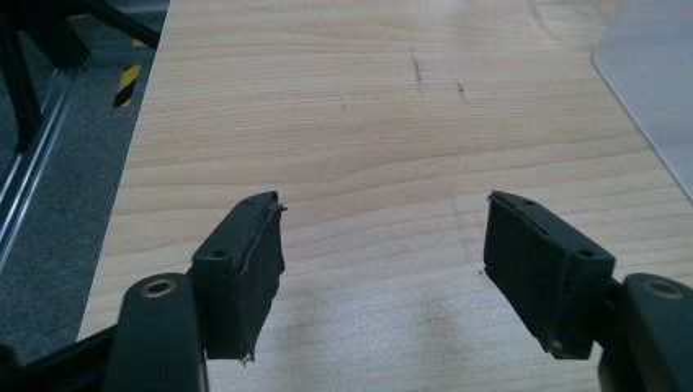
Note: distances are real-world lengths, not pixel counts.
A straight line from point 350,252 to point 365,358 would be 1.5 inches long.
The depth of point 365,358 is 4.5 inches.
Point 365,48 is at a depth of 7.9 inches.
Point 656,216 appears at a camera distance of 5.5 inches.
The real-world distance between point 656,216 and point 478,268 is approximately 3.1 inches.
